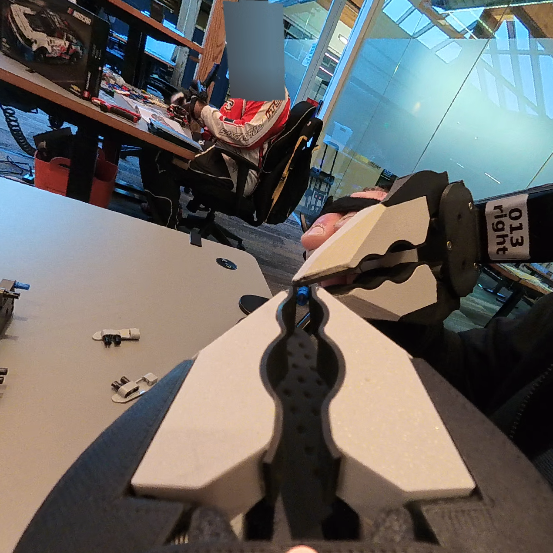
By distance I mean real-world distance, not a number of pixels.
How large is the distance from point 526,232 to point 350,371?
18.9 centimetres

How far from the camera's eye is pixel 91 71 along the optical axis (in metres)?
1.44

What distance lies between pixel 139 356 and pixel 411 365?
0.952ft

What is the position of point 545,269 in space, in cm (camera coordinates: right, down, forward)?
(221.2, -3.5, 271.1)

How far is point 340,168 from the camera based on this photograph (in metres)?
3.71

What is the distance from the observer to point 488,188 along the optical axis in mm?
2034

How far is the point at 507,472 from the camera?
58 mm

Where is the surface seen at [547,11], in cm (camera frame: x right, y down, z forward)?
(242.1, -227.8, 328.5)

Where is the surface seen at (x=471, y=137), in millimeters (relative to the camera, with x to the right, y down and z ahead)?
(1242, -839, 2255)

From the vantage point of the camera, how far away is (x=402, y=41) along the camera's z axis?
322.9 centimetres

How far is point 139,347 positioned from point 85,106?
52.26 inches

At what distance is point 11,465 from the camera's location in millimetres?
205

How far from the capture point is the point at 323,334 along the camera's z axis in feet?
0.33

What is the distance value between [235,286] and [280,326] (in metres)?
0.42

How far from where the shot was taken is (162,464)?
6.5cm

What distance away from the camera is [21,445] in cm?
21.7
